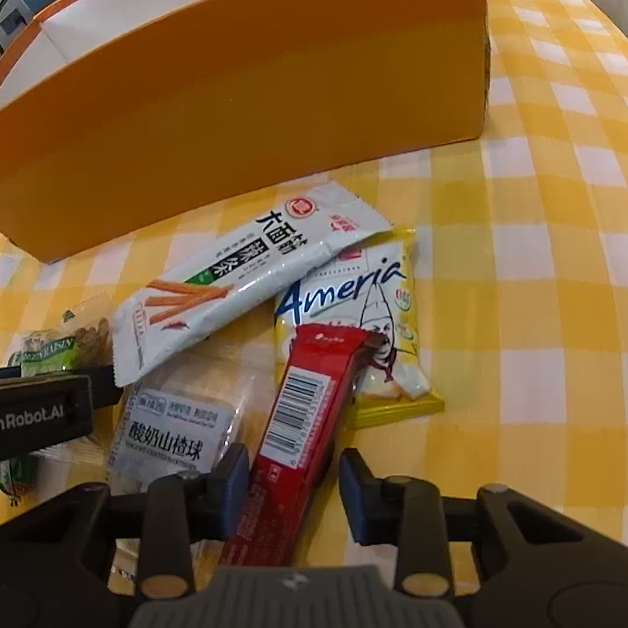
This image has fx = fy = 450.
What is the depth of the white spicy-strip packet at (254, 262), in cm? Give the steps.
Actual size ≈ 13.5 cm
Edge pixels: (112, 348), (360, 199)
Size in the image = √((360 − 112)² + (348 − 199)²) = 289 px
Distance from the camera = focal length × actual size ÷ size in the image = 450 × 13.5 ÷ 289 = 21.0 cm
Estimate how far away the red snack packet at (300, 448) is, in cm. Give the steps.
Actual size ≈ 2.4 cm
Edge pixels: (263, 436), (327, 457)
Size in the image = √((327 − 263)² + (457 − 436)²) = 67 px
Distance from the camera = focal length × actual size ÷ size in the image = 450 × 2.4 ÷ 67 = 16.1 cm
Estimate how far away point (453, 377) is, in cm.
16.9
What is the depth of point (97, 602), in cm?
5.0
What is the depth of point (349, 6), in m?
0.139
